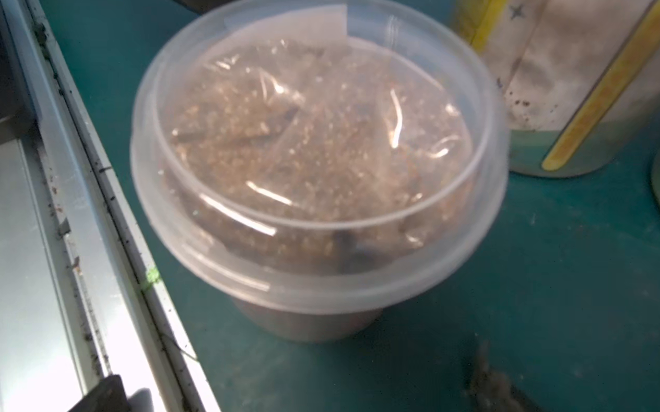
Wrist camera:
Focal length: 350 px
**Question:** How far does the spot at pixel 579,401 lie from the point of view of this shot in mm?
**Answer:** 111 mm

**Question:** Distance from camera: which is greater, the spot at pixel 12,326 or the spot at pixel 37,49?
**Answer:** The spot at pixel 37,49

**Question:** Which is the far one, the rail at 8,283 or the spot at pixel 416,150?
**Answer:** The rail at 8,283

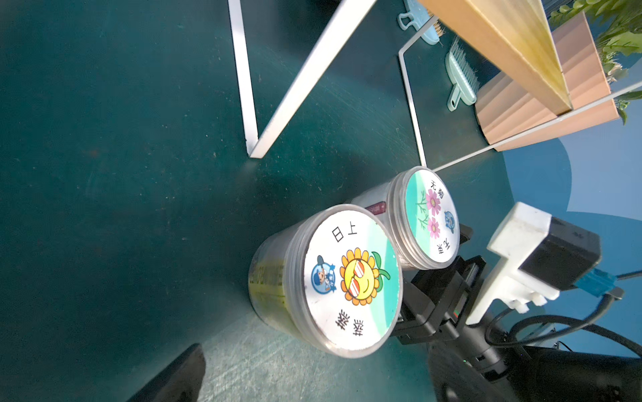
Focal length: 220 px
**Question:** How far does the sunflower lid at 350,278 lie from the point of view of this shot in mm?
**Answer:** 124 mm

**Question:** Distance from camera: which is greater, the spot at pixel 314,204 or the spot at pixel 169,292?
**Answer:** The spot at pixel 314,204

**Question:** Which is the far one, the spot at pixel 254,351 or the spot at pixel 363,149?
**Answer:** The spot at pixel 363,149

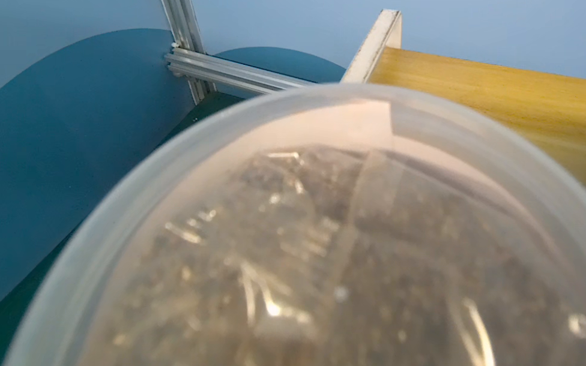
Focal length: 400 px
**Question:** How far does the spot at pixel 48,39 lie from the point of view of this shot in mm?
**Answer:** 526 mm

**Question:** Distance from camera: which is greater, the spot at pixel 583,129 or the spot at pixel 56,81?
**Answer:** The spot at pixel 56,81

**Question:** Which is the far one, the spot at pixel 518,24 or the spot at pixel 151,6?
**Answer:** The spot at pixel 151,6

